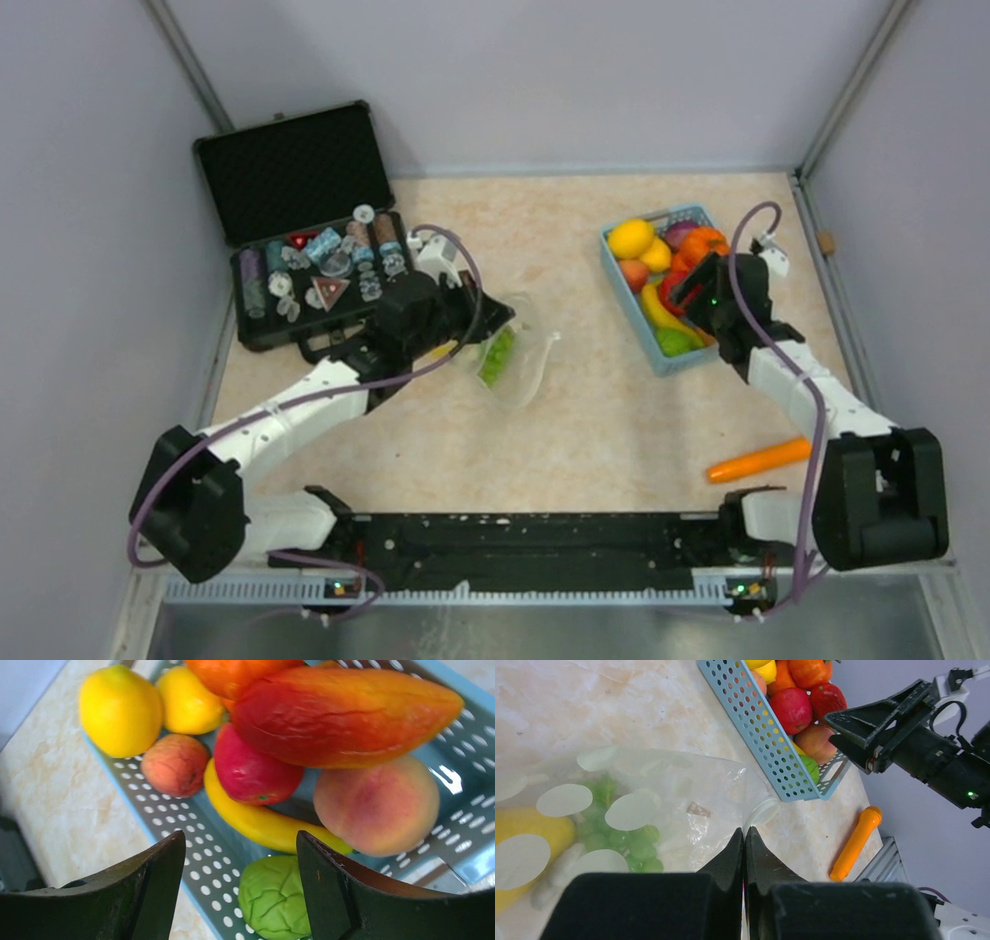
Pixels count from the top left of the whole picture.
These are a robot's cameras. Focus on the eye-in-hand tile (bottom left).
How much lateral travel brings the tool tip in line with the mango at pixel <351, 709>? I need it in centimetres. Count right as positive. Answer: 5.1
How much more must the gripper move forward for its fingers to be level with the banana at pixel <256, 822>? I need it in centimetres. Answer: 4.4
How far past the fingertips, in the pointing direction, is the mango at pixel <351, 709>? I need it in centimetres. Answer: 2.5
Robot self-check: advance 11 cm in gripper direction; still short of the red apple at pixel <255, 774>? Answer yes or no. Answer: no
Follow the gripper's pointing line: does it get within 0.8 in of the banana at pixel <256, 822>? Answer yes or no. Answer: no
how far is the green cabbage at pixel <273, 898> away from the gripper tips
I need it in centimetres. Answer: 6.2
